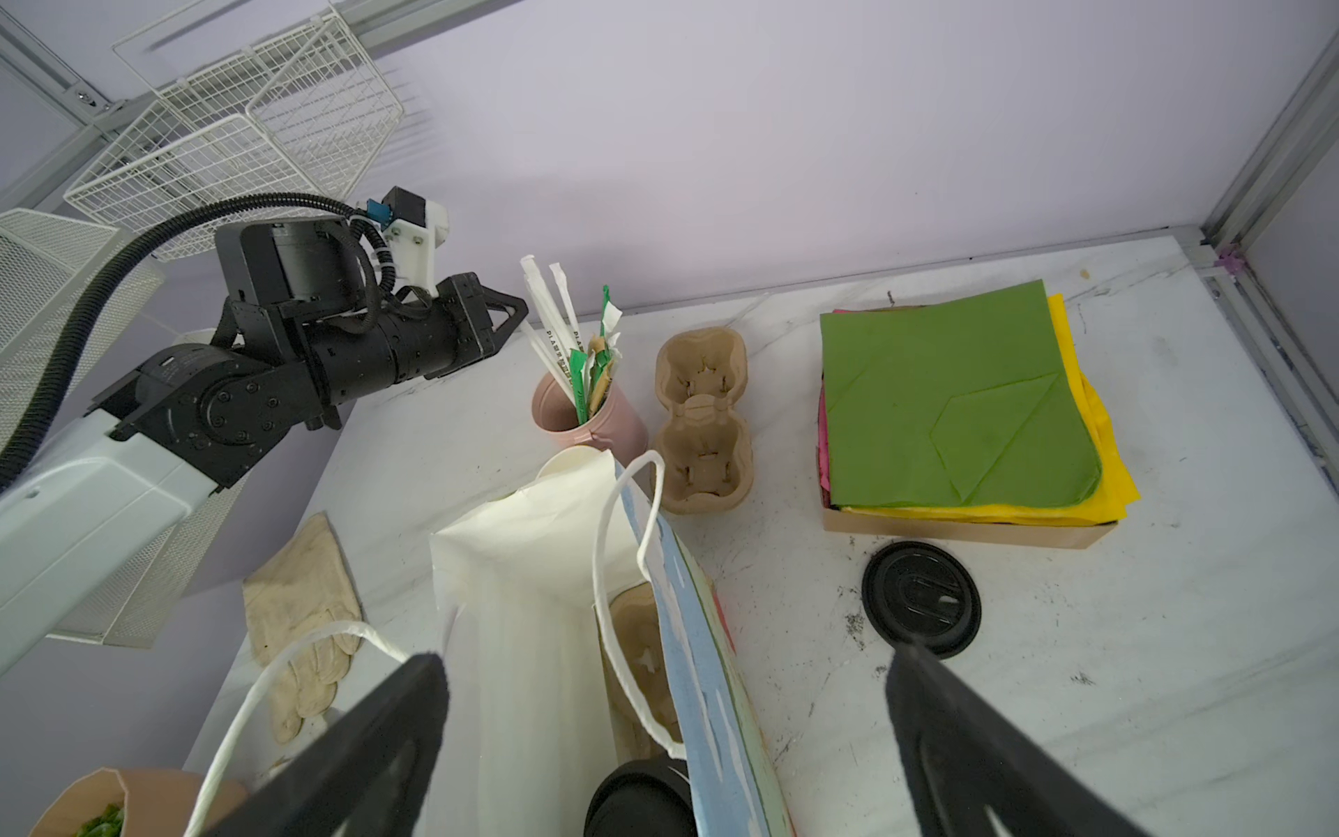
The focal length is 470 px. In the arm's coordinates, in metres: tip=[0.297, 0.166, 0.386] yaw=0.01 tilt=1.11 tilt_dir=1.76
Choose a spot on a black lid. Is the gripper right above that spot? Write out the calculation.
Black lid: pixel (918, 591)
Spot straight below the gripper: (811, 734)
Offset right in the picture ≈ 0.105 m
Offset up in the picture ≈ 0.092 m
Picture right, in the arm's axes = (cos(yaw), sin(yaw)) = (cos(0.01), sin(0.01)) = (1.000, 0.010)
Picture up, in the arm's axes = (-sin(yaw), cos(yaw)) = (-0.010, 1.000)
Move = offset right × picture right + offset up × picture up = 0.105 × (1.000, 0.010) + 0.092 × (-0.010, 1.000) = (0.104, 0.093) m
Target = tip + move = (0.297, 0.166) + (0.104, 0.093) = (0.401, 0.259) m
Length of the move = √(0.104² + 0.093²) = 0.140 m
Lined up (within 0.02 m)? 0.140 ≥ 0.02, so no
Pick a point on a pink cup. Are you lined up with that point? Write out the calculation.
Pink cup: pixel (616, 431)
Spot straight below the gripper: (811, 734)
Offset right in the picture ≈ -0.148 m
Offset up in the picture ≈ 0.253 m
Picture right, in the arm's axes = (cos(yaw), sin(yaw)) = (cos(0.01), sin(0.01)) = (1.000, 0.010)
Picture up, in the arm's axes = (-sin(yaw), cos(yaw)) = (-0.010, 1.000)
Move = offset right × picture right + offset up × picture up = -0.148 × (1.000, 0.010) + 0.253 × (-0.010, 1.000) = (-0.151, 0.252) m
Target = tip + move = (0.297, 0.166) + (-0.151, 0.252) = (0.146, 0.418) m
Length of the move = √((-0.151)² + 0.252²) = 0.294 m
Lined up (within 0.02 m)? 0.294 ≥ 0.02, so no
